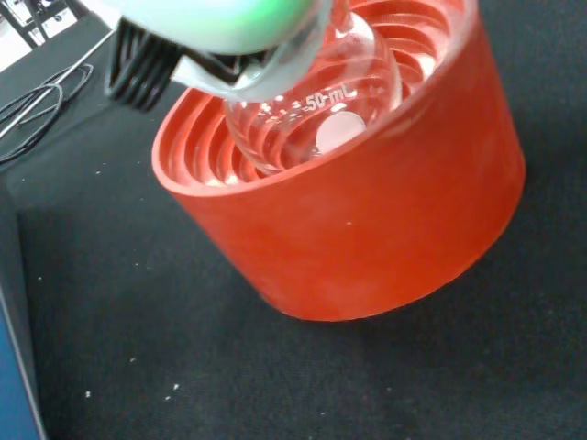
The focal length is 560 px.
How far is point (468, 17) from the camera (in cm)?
12.7
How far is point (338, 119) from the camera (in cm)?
14.0
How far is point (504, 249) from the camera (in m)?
0.142
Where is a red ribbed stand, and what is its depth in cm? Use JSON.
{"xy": [368, 229], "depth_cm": 12.4}
